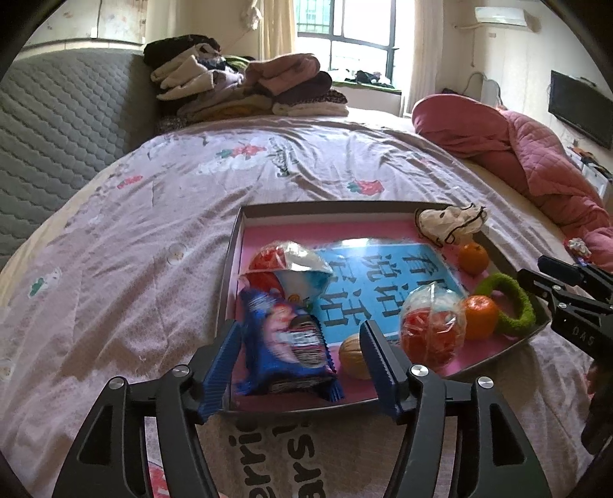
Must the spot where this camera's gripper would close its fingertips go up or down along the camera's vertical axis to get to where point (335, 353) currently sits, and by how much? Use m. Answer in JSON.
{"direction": "down", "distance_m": 0.031}

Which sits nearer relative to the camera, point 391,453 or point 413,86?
point 391,453

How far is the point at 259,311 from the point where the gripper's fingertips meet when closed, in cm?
2.8

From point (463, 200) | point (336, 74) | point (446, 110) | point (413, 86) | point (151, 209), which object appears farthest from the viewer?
point (336, 74)

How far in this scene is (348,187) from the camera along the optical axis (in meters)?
0.38

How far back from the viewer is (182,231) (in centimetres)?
26.4

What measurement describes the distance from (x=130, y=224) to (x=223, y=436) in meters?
0.31

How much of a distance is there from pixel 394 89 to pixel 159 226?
3.10 m

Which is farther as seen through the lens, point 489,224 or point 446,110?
point 446,110

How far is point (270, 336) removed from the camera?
125 millimetres

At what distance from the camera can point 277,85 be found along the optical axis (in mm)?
858

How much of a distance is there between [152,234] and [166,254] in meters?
0.06

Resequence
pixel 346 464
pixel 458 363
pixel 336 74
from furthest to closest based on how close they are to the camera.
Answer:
pixel 336 74
pixel 458 363
pixel 346 464

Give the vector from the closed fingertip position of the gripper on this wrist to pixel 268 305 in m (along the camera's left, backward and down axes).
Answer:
(0.021, -0.011, -0.009)

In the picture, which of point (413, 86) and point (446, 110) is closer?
point (446, 110)

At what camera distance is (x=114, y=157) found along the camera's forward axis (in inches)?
24.20

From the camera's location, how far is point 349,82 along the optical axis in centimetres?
212.5

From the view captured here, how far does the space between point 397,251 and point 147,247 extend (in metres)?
0.30

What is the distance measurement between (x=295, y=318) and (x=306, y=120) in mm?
779

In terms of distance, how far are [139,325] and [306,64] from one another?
119.6 cm

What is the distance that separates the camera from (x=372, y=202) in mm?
289

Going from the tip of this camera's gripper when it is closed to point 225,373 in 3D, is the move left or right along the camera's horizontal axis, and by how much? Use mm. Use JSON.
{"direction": "left", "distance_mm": 31}

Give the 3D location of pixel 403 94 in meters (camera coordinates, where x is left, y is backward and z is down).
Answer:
(-1.231, -2.155, -2.060)

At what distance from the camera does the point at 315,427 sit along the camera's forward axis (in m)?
0.12

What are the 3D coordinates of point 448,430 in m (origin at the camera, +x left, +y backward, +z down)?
(-0.101, -0.110, 0.116)

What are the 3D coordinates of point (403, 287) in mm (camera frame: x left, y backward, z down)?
(-96, -211, 24)

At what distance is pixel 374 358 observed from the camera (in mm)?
89
